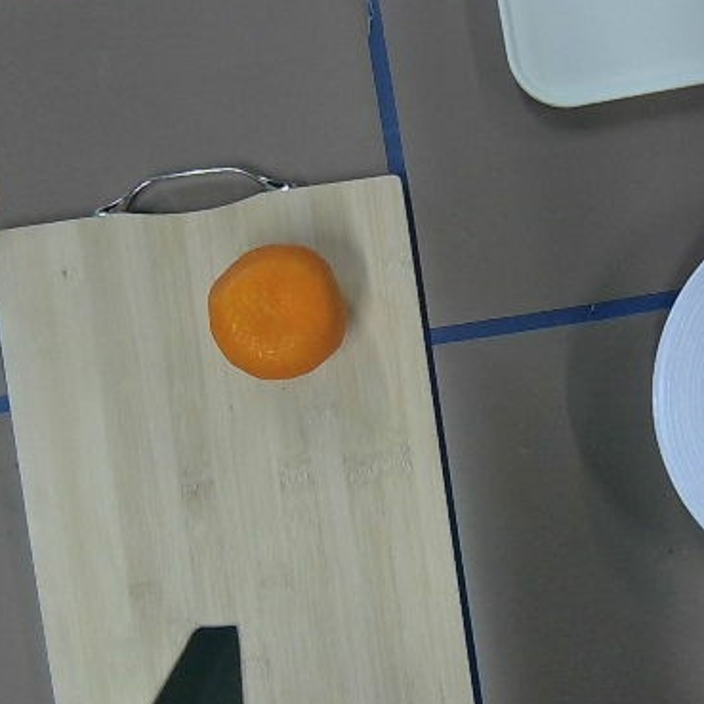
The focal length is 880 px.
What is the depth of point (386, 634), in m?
0.52
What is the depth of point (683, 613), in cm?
52.5
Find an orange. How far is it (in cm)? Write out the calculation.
Location: (277, 310)
Opposite edges: (215, 343), (337, 282)
Size in the image = √((337 - 215)² + (343 - 282)²) = 136 px
True size ≈ 7.0 cm
Distance from the camera = focal length × true size / size in the image = 880 × 7.0 / 136 = 45.3 cm
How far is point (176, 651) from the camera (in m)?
0.52
